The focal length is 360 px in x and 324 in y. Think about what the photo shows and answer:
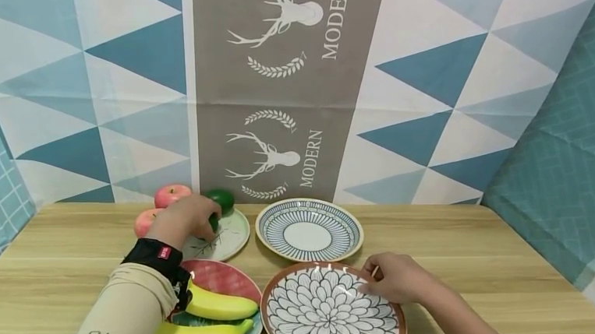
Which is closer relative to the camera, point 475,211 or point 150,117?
point 150,117

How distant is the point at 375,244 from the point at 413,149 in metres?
0.23

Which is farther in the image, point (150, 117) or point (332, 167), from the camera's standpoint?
point (332, 167)

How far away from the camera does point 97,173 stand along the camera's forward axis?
0.82 meters

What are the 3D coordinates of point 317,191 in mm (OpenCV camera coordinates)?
(43, 60, 815)

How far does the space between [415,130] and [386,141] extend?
58mm

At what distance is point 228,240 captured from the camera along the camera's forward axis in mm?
675

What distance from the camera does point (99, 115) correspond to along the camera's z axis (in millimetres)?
641

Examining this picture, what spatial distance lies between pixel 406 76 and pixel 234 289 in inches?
19.86

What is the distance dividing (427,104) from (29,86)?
721mm

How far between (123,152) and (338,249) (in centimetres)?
46.7

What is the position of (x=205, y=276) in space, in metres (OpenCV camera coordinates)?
(-0.152, 0.200, 0.580)

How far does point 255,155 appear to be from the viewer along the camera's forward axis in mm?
740

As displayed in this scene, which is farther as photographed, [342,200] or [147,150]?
[342,200]

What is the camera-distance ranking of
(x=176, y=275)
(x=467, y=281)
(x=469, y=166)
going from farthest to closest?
(x=469, y=166) > (x=467, y=281) > (x=176, y=275)

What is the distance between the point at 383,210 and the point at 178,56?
21.89 inches

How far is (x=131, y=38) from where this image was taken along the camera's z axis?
0.58m

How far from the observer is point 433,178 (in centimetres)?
83.0

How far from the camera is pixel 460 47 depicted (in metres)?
0.65

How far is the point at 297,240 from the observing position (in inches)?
27.15

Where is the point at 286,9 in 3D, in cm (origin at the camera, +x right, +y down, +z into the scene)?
(-1.9, -28.2, 58.9)

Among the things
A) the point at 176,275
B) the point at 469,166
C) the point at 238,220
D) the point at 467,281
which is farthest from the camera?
the point at 469,166

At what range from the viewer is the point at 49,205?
2.367ft
